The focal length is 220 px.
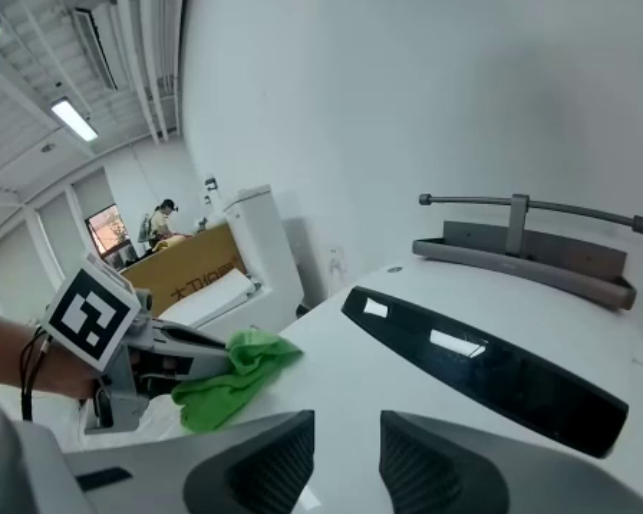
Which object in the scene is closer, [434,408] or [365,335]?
[434,408]

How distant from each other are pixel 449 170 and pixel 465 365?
1.038 ft

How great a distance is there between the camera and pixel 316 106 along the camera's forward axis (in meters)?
0.538

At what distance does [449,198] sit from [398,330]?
0.650 feet

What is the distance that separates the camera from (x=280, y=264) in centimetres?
75.5

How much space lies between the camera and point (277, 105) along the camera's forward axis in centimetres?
69.0

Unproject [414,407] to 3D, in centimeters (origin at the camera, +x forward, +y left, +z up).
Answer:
(13.0, -7.0, -11.2)

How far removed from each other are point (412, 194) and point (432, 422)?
0.407m

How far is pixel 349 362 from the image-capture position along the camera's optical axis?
197mm

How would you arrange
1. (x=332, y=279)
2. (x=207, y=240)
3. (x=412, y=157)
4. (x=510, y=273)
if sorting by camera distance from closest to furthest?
1. (x=510, y=273)
2. (x=412, y=157)
3. (x=332, y=279)
4. (x=207, y=240)

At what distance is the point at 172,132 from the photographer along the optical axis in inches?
139.06

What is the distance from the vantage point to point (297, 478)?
0.214ft

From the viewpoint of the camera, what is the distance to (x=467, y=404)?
113 millimetres

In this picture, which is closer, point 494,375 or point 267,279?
point 494,375

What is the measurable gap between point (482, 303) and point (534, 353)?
7.2 cm

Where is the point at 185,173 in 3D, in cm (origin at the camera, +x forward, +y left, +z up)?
(370.6, 247.2, 161.2)

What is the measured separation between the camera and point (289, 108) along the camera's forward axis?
643mm

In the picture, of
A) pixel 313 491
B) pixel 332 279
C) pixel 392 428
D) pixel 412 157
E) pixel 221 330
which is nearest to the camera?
pixel 392 428

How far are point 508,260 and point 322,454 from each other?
0.898ft

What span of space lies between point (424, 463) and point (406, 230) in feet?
1.427

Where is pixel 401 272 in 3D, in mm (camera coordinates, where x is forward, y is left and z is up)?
(290, -111, -19)

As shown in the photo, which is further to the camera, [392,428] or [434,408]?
[434,408]

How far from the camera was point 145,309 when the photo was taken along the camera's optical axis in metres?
0.189
